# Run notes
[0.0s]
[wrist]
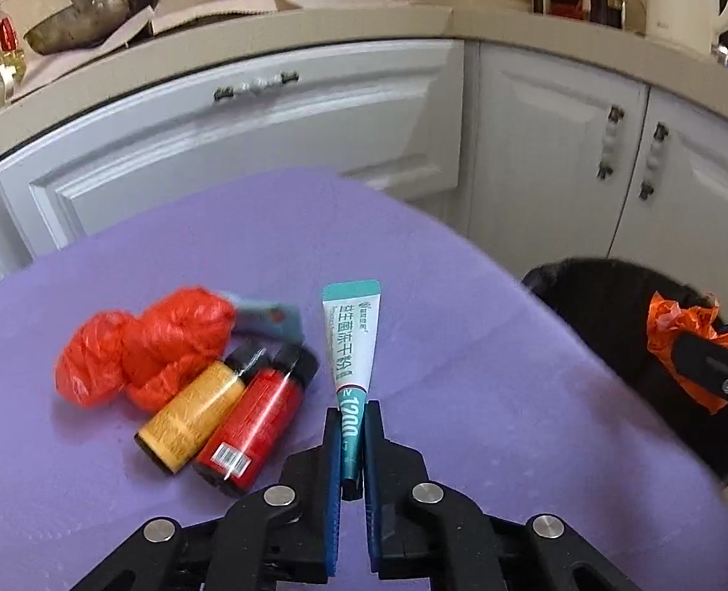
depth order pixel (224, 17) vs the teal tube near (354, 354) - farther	pixel (224, 17)
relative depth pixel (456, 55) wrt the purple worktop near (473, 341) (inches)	16.1
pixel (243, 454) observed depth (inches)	5.0
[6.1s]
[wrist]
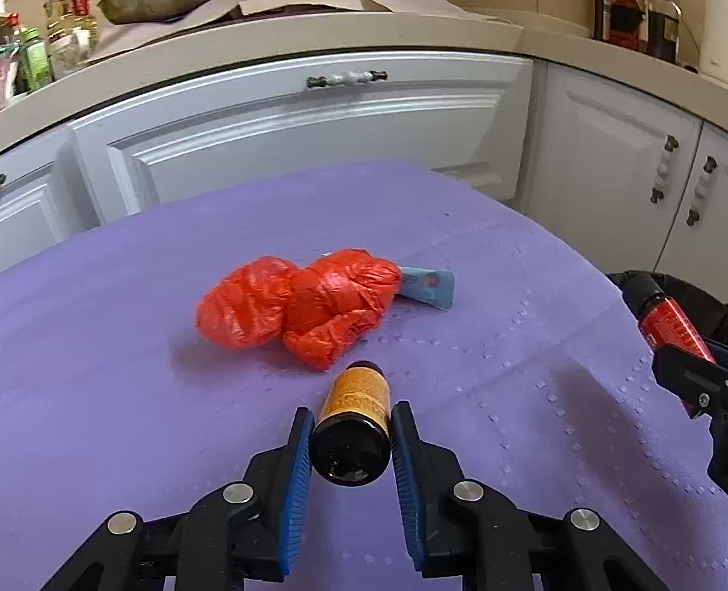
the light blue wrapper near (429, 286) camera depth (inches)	8.3
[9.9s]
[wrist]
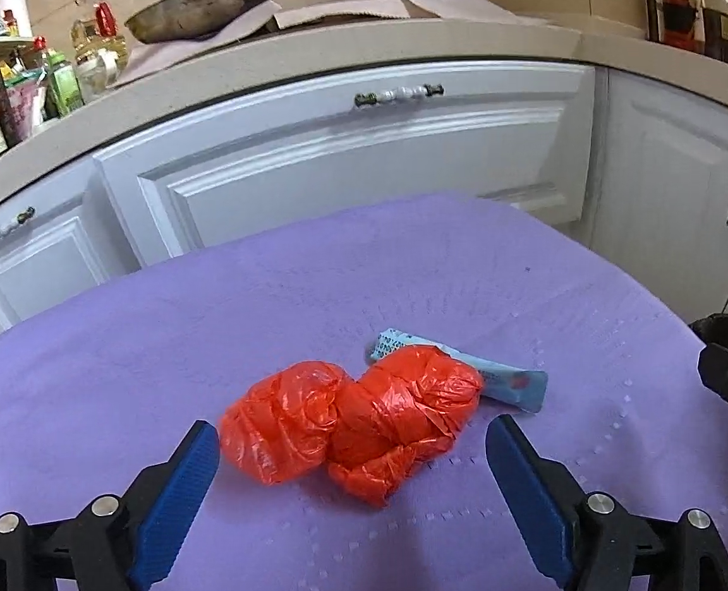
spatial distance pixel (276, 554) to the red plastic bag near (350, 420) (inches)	2.5
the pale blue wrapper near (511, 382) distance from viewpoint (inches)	6.0
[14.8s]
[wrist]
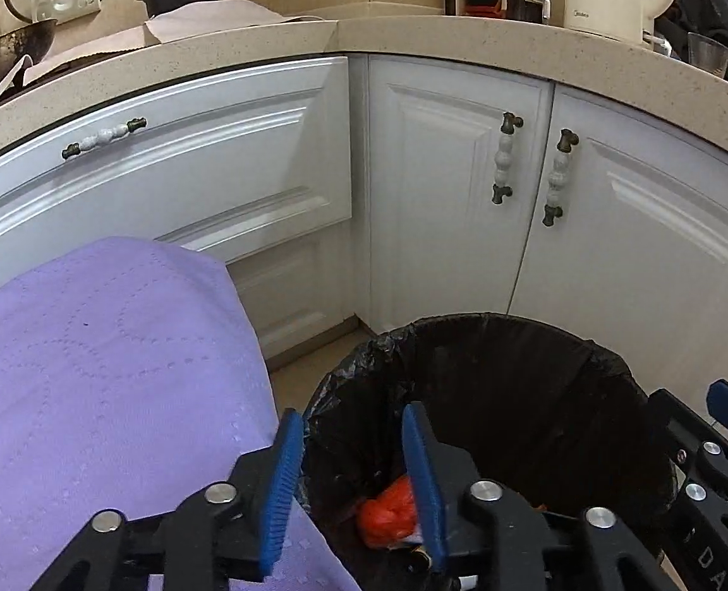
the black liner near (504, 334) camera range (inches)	12.5
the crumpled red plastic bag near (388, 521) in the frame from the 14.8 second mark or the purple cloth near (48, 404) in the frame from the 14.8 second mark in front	purple cloth
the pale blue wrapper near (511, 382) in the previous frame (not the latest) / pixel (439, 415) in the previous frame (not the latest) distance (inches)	1.7
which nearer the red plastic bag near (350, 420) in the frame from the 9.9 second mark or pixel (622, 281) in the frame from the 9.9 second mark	red plastic bag near (350, 420) in the frame from the 9.9 second mark
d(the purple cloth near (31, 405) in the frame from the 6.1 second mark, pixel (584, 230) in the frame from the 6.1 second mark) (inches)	33.0
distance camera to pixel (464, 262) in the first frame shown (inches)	9.2
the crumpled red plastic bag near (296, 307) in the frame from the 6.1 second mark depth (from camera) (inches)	6.9
